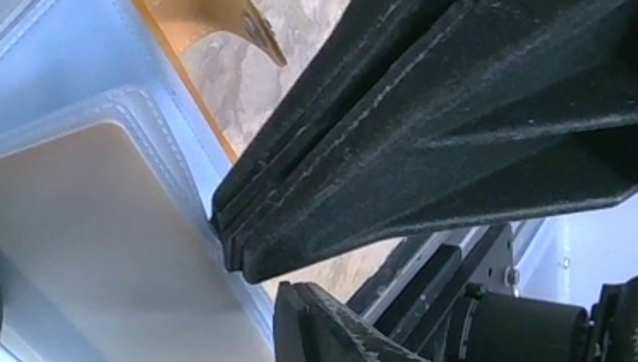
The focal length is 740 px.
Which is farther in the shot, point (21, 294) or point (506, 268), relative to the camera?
point (506, 268)

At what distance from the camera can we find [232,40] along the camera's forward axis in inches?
9.30

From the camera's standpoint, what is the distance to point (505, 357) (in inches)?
15.80

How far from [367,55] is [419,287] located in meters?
0.30

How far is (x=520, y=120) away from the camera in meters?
0.12

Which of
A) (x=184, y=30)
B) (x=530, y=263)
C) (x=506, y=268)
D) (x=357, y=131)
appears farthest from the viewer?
(x=530, y=263)

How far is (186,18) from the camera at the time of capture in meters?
0.21

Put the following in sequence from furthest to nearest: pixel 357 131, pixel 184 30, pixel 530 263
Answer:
pixel 530 263 → pixel 184 30 → pixel 357 131

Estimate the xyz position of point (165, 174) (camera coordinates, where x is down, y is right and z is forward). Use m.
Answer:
(-0.001, -0.028, 0.132)

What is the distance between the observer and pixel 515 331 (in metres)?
0.41

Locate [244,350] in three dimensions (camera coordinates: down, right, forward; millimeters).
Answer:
(39, -18, 169)

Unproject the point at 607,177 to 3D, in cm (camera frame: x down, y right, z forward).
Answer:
(-0.1, 5.3, 15.0)

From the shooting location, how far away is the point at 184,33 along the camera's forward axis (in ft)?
0.68

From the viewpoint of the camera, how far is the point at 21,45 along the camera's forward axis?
0.439 feet

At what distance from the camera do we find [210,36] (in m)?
0.23

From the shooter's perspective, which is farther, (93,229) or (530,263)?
(530,263)

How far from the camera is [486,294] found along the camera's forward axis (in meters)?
0.44

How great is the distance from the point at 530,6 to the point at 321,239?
5.0 centimetres

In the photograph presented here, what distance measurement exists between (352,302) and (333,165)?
0.727ft

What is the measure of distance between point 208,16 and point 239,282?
3.59 inches

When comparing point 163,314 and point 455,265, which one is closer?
point 163,314

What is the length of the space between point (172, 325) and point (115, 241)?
0.03 metres

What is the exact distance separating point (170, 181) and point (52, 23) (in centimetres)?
4.0
